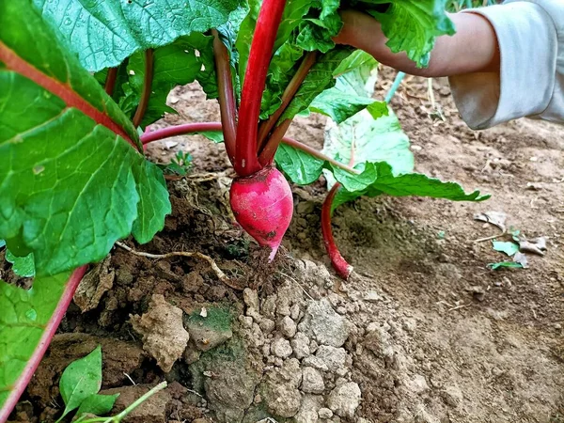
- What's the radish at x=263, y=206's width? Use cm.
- About 4.7cm, judging by the image.
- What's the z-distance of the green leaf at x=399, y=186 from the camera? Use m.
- Approximately 0.724m.
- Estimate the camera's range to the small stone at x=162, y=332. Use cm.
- Around 59.7cm.
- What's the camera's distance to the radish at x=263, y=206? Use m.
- Estimated at 0.646m.
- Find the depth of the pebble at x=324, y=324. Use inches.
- It's 25.6in away.
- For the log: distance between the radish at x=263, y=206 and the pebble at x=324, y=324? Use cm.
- About 10.5cm.
